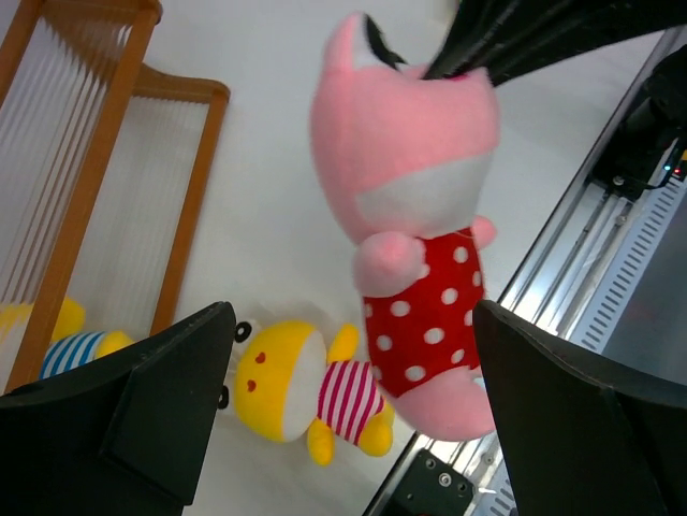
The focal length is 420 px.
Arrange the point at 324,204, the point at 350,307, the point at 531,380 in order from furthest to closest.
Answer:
the point at 324,204 → the point at 350,307 → the point at 531,380

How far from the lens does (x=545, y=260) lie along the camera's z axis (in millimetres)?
534

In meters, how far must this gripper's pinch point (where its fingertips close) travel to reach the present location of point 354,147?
0.069

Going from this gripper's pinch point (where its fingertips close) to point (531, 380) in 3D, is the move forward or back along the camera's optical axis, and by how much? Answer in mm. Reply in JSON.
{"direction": "back", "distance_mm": 50}

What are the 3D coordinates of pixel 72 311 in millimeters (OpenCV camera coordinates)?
(-283, 54, 424)

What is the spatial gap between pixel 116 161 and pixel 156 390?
56.9 cm

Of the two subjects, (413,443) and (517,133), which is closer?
(413,443)

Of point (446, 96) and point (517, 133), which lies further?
point (517, 133)

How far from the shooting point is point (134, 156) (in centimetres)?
56.8

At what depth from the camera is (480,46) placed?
0.179 meters

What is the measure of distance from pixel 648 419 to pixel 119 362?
0.098 m

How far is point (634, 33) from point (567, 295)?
1.371ft

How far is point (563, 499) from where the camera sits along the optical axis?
0.282 ft

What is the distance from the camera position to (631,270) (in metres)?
0.529

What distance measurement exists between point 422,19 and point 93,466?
0.719 m

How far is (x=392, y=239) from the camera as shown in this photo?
175 millimetres

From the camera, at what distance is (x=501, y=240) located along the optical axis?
54.2 cm

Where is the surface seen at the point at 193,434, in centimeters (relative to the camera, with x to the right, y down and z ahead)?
(-4.2, 4.8, 11.3)

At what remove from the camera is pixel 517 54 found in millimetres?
178

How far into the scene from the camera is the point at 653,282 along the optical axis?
1.726 ft

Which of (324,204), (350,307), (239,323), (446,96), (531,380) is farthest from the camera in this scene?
(324,204)

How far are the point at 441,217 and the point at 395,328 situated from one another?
0.181ft

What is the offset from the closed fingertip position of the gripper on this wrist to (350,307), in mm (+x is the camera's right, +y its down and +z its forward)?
(1, 41, 364)

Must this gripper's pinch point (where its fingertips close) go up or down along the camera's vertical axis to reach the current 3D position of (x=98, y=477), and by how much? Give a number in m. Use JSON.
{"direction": "down", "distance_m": 0.019}

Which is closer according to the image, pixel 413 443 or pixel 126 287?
pixel 413 443

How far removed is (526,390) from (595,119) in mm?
627

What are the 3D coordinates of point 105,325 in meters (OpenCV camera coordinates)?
(-0.293, 0.080, 0.501)
